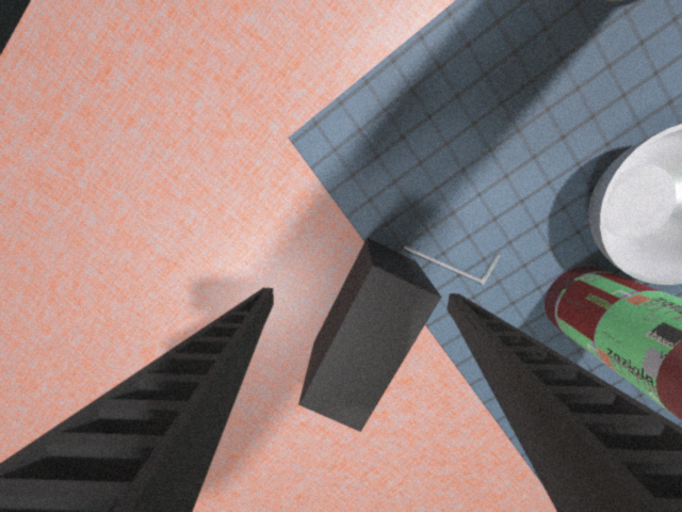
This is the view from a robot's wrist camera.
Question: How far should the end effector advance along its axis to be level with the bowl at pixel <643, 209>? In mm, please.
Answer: 116 millimeters

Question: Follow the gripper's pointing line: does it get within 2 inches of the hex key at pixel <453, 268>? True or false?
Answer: False

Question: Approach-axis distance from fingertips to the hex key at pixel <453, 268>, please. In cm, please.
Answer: 11.7 centimeters

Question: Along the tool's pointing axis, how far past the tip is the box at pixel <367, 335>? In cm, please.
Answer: 3.8 centimeters

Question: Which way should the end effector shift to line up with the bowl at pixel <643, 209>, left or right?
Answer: Right

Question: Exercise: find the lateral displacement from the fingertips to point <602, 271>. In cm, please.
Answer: 19.3 centimeters to the right

